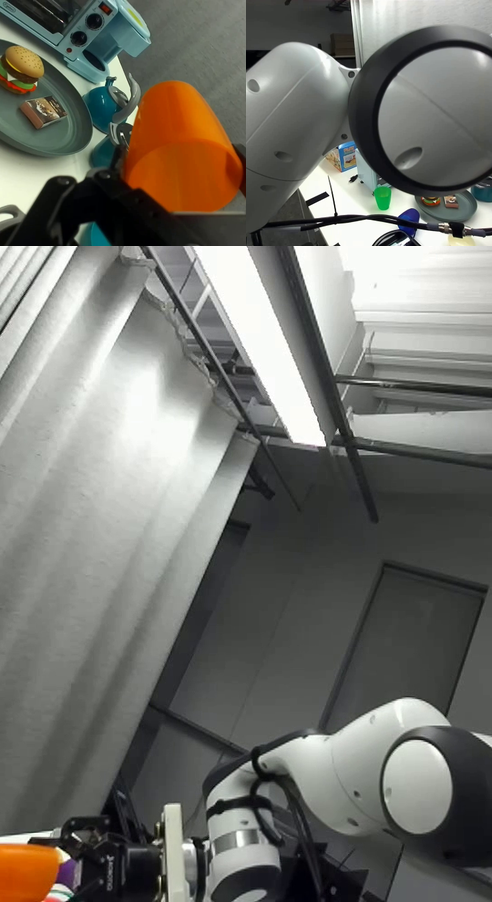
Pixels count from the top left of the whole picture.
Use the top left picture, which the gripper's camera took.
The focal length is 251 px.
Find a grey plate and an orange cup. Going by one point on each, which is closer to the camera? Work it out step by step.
Grey plate: at (59, 140), depth ≈ 43.5 cm
Orange cup: at (179, 116), depth ≈ 15.8 cm
Comparison: 15.8 < 43.5
Closer: orange cup
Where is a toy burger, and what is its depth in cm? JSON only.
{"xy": [19, 70], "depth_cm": 40.0}
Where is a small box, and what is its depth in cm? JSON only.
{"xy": [44, 111], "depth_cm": 42.4}
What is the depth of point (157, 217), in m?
0.085
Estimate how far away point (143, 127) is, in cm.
16.6
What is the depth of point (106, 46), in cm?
73.2
